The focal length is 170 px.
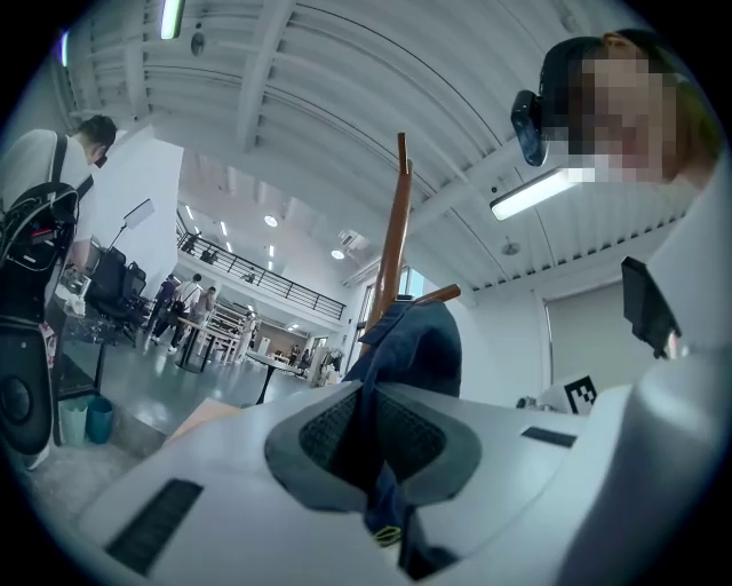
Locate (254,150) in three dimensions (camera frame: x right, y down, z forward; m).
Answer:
(-1.142, -1.476, 1.284)

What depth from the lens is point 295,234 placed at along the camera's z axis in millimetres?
6851

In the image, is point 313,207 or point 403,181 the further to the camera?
point 313,207

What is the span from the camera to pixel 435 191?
150.6 centimetres

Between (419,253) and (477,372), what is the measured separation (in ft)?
7.188

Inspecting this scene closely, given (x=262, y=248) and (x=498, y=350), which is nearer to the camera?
(x=498, y=350)

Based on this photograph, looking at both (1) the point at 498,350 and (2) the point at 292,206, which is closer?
(1) the point at 498,350

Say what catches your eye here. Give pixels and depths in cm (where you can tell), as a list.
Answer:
- rack pole (392, 242): 23.9 cm
- cap (419, 342)

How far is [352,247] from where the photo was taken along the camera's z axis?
6.212 m

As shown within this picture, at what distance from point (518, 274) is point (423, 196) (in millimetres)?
2018

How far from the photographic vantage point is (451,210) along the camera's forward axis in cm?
163.1

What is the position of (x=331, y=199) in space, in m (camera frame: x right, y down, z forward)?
(-0.371, -1.012, 1.698)

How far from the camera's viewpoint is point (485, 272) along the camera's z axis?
2.402 metres

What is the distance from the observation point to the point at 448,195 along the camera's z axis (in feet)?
4.399

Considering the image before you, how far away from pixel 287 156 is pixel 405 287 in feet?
15.146

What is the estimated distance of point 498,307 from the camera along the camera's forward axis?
8.236 ft

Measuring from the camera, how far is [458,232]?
1.892 m

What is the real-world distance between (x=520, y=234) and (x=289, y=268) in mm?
7281
